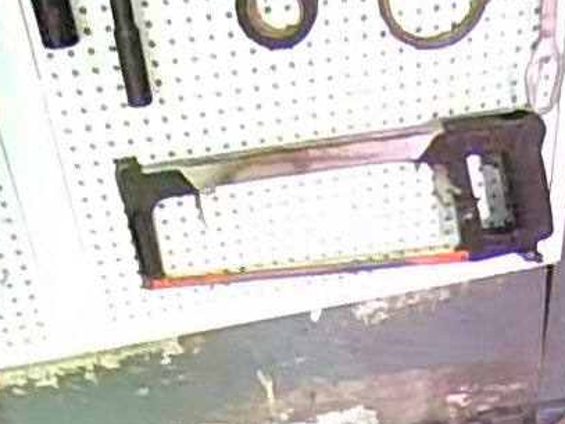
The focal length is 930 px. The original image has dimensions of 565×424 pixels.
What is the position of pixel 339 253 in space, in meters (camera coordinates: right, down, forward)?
(0.058, 0.042, 0.929)

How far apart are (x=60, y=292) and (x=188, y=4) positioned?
0.969 ft

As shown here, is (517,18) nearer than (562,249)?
Yes

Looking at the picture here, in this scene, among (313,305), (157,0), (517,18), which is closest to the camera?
(157,0)

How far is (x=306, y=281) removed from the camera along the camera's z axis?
916 millimetres

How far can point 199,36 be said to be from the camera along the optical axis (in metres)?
0.784

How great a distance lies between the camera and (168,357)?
99.5 centimetres

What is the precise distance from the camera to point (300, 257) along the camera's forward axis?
3.022 ft

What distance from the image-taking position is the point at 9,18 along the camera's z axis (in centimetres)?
75.2

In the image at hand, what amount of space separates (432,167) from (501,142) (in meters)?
0.071

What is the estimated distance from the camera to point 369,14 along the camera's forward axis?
2.615ft

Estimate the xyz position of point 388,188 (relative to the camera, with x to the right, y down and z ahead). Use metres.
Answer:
(0.101, -0.022, 0.885)

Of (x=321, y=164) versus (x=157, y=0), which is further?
(x=321, y=164)

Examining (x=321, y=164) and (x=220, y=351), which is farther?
(x=220, y=351)

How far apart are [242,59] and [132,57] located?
9.0 cm

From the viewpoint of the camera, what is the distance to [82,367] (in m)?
0.979

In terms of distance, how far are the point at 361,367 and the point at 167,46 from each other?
46.3 centimetres

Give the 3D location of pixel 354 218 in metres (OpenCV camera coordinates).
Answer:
(0.071, 0.008, 0.905)

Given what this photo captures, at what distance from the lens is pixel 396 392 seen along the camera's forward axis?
110.7cm

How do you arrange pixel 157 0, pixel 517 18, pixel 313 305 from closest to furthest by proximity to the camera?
pixel 157 0 → pixel 517 18 → pixel 313 305

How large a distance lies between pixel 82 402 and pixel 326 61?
0.465 meters

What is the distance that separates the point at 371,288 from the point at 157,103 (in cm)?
29.9

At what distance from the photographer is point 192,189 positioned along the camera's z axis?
33.25 inches
